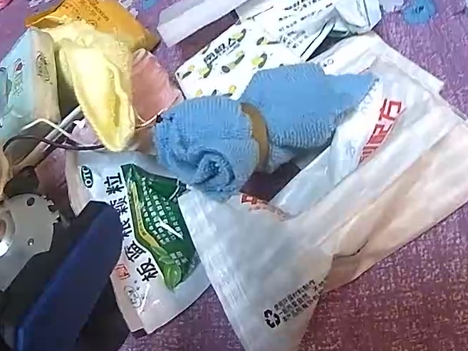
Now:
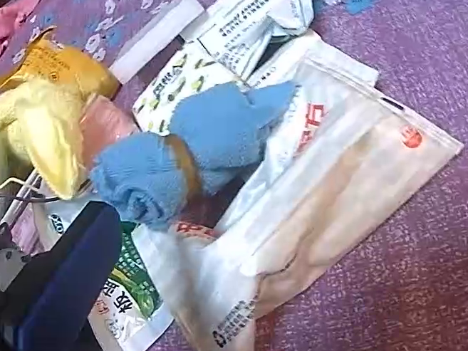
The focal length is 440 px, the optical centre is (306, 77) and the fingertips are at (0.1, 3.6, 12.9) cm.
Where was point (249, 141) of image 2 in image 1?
[323, 124]
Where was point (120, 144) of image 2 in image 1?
[190, 104]
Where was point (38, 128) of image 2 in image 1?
[89, 72]
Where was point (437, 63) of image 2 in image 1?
out of view
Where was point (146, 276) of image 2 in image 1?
[185, 245]
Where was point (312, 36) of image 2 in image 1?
[373, 37]
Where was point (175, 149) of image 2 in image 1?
[252, 118]
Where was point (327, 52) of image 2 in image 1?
[392, 54]
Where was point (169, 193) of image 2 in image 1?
[244, 161]
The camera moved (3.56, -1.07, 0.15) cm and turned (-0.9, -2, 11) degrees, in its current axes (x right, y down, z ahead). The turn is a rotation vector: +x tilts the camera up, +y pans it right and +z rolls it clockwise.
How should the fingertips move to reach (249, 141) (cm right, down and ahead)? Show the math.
Match in image 1: (323, 124)
Lens distortion: small
Without the rotation = (323, 124) rotated by (0.9, 2, -11) degrees = (346, 112)
Parallax in x = 346 - 249 = 97 px
Pixels from centre = 346 - 306 = 40 px
Depth = (focal length · move right - pixels from centre · move ahead) / parallax = (440 · 3.56 - 40 · 0.15) / 97 = (1566.4 - 6) / 97 = 1560.4 / 97 = 16.1 cm
Right of the camera = (x - centre x) · depth / focal length = (249 - 306) · 16.1 / 440 = -2.1 cm
Down from the camera = (y - centre y) · depth / focal length = (141 - 77) · 16.1 / 440 = 2.3 cm
Offset = (right, down, depth) - fingertips = (-2.1, 2.3, 16.1) - (0.1, 3.6, 12.9) = (-2.2, -1.3, 3.2) cm
Would the fingertips close on that exact spot? no
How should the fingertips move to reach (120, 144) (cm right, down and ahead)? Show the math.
Match in image 1: (190, 104)
Lens distortion: too large to triangulate
Depth ≈ 14.7 cm
Right of the camera ≈ -6.7 cm
Down from the camera ≈ 2.4 cm
Offset = (right, down, depth) - fingertips = (-6.7, 2.4, 14.7) - (0.1, 3.6, 12.9) = (-6.8, -1.2, 1.8) cm
Would the fingertips close on that exact spot? no
